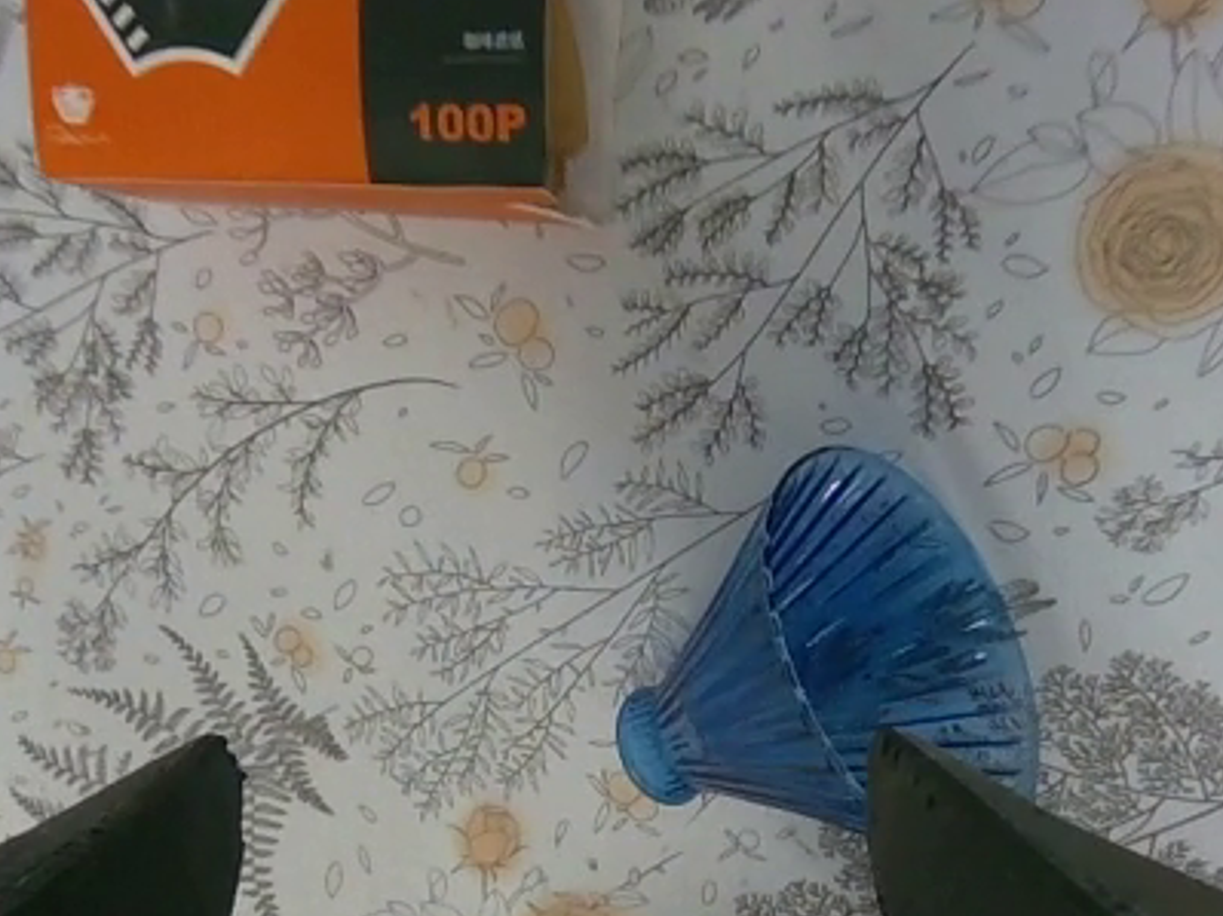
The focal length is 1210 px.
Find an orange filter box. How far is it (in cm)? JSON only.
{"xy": [308, 35], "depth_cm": 25.7}
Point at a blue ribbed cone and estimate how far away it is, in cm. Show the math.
Pixel: (859, 623)
Endpoints: (670, 678), (1005, 603)
Apparent size = √((1005 - 670)² + (678 - 603)²) = 343 px
True size ≈ 8.5 cm
Depth = focal length × true size / apparent size = 1210 × 8.5 / 343 = 30.0 cm
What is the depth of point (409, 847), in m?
0.362
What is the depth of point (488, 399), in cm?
32.6
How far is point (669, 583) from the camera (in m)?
0.322
